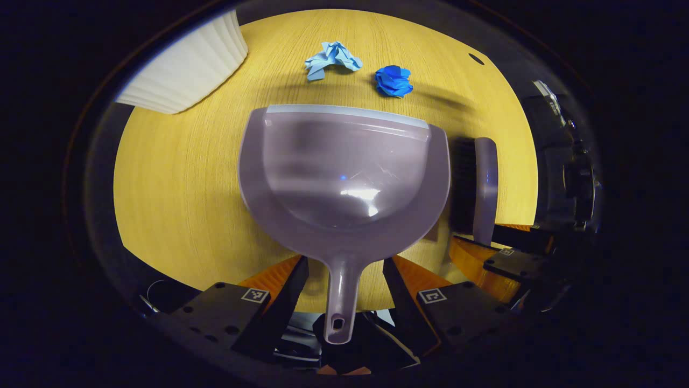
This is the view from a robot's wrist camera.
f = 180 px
[request] Is the separation between the grey-lilac dustpan located at (345, 172) and the camera under 33 cm?
[reply] yep
[request] the depth at the spot at (261, 113) in centimetres? No need to be exact.
[reply] 14
[request] Say the depth of the spot at (254, 151). Give it in centimetres. No need to be exact.
[reply] 14
[request] Give the depth of the spot at (416, 189) relative to the camera. Give it in centimetres. No need to be exact.
[reply] 16
[request] Can you tell how far the spot at (329, 179) is from the camera in centimetres? No need to be exact.
[reply] 16
[request] What is the depth value of the spot at (306, 95) in centimetres? No need to be exact.
[reply] 17
[request] what depth is the spot at (227, 138) at
Give it in centimetres. No need to be exact.
[reply] 17
[request] Could you estimate how far the spot at (206, 125) is from the camera in centimetres? No need to be exact.
[reply] 16
